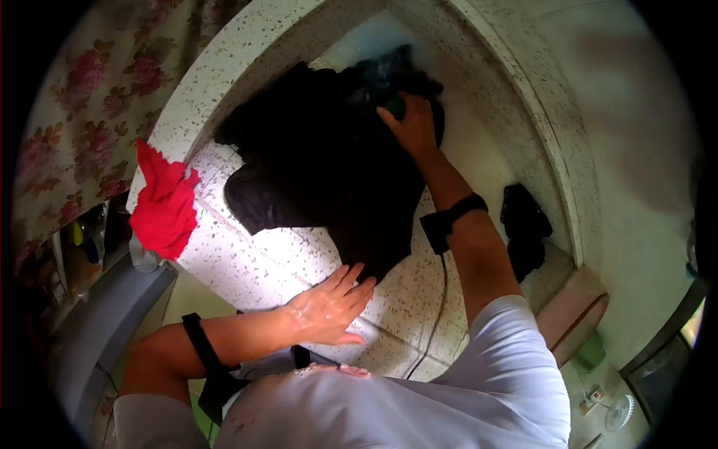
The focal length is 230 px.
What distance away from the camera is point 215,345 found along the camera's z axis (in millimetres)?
192

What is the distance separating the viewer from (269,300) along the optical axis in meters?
0.31

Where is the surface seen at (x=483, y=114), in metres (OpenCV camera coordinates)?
(0.265, -0.246, 0.400)

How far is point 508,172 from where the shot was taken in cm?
48.4

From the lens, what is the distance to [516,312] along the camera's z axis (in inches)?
7.53

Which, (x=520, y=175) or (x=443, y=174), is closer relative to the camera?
(x=443, y=174)

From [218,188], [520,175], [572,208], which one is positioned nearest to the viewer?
[218,188]

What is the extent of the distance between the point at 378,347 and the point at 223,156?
0.41 m

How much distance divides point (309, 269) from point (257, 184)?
0.14 metres

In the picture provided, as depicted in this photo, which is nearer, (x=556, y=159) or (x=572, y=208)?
(x=556, y=159)

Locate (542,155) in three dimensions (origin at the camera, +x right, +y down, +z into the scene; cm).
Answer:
(35.5, -14.4, 32.7)

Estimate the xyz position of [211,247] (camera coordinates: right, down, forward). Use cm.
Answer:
(-20.5, 2.6, 26.6)

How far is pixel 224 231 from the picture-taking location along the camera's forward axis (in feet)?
0.86

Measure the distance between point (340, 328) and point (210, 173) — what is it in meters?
0.29

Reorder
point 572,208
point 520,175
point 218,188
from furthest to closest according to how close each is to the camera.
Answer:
point 520,175
point 572,208
point 218,188

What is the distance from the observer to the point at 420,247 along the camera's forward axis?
0.43m

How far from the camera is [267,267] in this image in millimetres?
291

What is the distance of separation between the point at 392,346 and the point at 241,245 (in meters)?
0.31

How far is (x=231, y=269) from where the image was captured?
282mm

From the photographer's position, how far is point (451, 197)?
1.058 feet

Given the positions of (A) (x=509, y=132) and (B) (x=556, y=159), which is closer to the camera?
(B) (x=556, y=159)

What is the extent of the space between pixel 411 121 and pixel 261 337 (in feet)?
1.26

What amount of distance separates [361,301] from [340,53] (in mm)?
444
